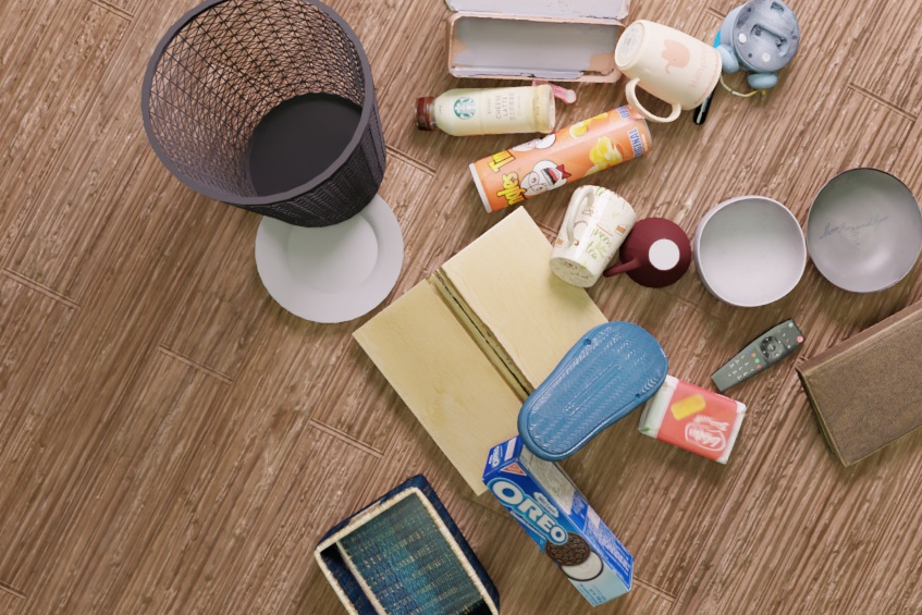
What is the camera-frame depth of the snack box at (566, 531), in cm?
116.0
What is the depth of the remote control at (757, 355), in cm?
123.1
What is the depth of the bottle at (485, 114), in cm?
117.9
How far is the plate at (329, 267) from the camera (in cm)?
119.3
